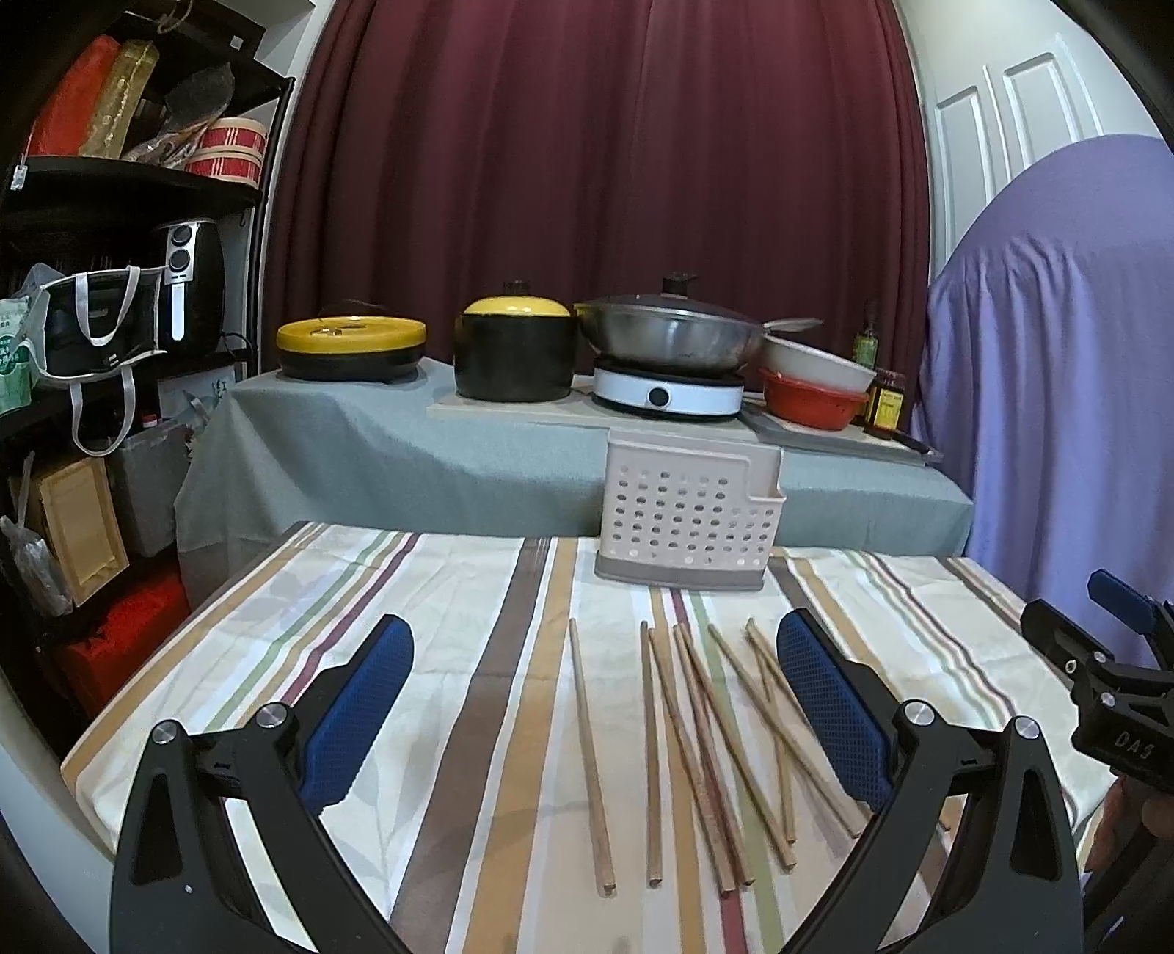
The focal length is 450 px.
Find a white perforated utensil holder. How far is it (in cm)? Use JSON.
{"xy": [690, 508], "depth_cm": 42.9}
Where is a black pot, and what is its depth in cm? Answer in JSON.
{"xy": [515, 339], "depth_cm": 66.5}
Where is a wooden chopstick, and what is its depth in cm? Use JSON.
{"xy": [601, 849], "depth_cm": 18.8}
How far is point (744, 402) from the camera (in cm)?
82.1
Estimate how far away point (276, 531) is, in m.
0.599
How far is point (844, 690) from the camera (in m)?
0.077
